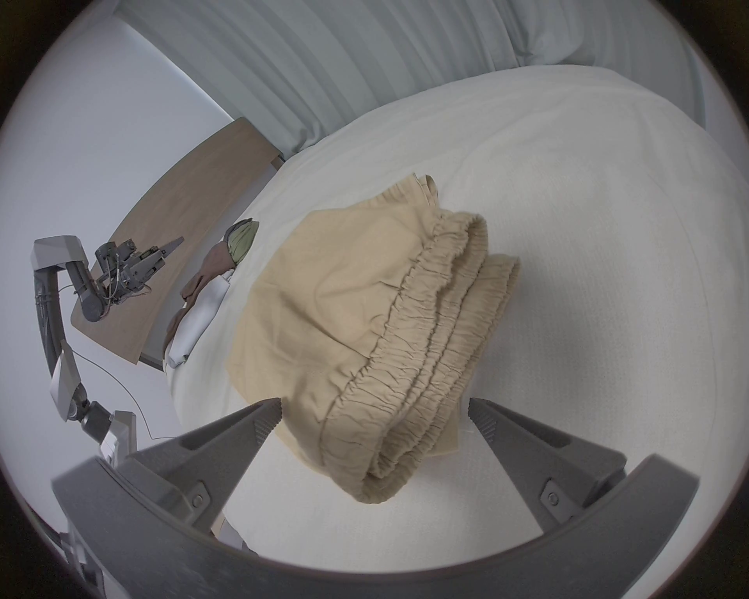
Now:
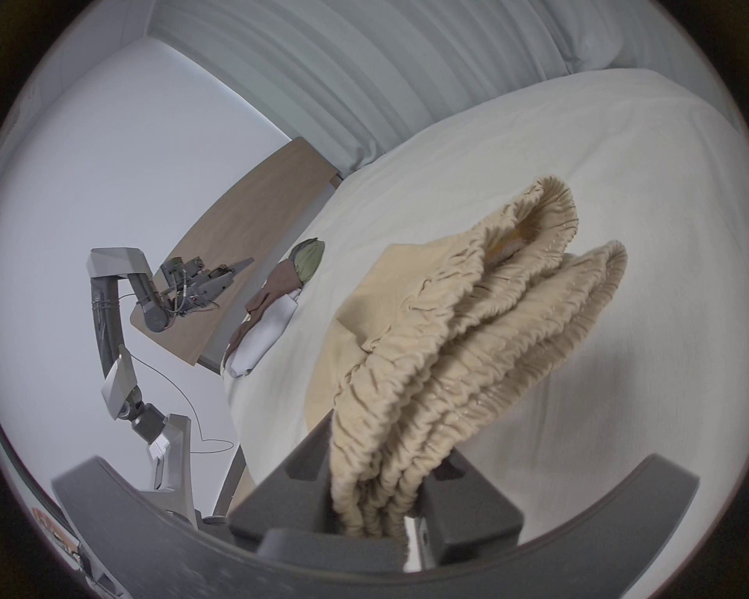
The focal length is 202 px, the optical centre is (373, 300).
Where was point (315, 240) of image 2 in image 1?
[249, 220]
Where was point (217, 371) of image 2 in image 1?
[159, 367]
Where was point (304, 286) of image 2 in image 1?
[236, 266]
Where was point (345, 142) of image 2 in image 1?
[288, 123]
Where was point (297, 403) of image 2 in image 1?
[226, 374]
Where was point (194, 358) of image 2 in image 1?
[136, 356]
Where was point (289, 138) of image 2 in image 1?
[232, 118]
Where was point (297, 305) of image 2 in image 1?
[229, 284]
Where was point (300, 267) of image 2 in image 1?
[233, 248]
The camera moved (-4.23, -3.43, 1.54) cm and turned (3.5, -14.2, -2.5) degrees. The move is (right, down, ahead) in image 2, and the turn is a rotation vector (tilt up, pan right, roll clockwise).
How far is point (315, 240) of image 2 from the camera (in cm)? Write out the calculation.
Match in image 1: (249, 220)
Lens distortion: too large to triangulate
Depth by eye ≈ 66.1 cm
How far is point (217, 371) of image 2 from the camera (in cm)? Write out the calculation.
Match in image 1: (159, 367)
Lens distortion: too large to triangulate
Depth by eye ≈ 81.1 cm
